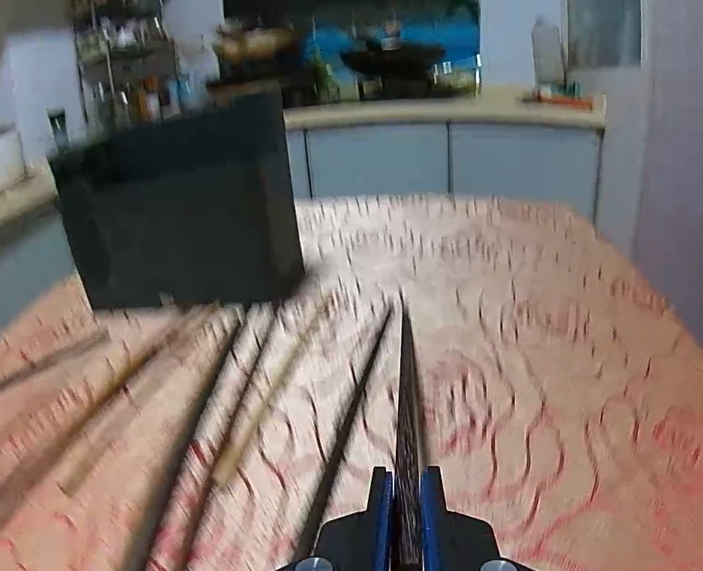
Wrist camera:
the spot at pixel column 187, row 469-to-spot at pixel column 160, row 407 depth gap: 5.1 centimeters
camera-to-spot at pixel column 326, row 174 distance: 120.6 centimeters
depth at the spot at pixel column 218, row 319: 35.6 centimeters
the spot at pixel column 396, row 173 range from camera: 116.7 centimeters
real distance the spot at pixel column 218, row 319 to the spot at pixel column 279, row 375: 10.4 centimeters
the spot at pixel column 514, row 218 range from camera: 51.6 centimeters
